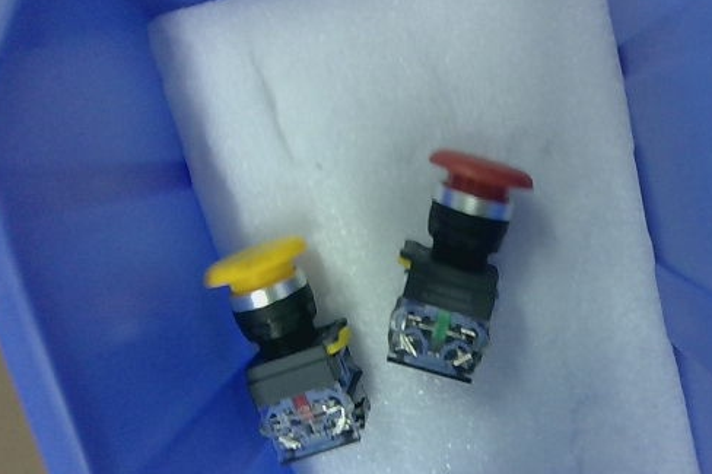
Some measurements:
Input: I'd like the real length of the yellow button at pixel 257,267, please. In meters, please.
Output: 0.035 m.
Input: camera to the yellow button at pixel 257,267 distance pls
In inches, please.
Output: 9.2 in.
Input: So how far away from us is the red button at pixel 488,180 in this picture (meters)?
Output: 0.230 m.
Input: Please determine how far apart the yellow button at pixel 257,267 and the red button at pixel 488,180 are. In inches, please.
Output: 3.4 in.
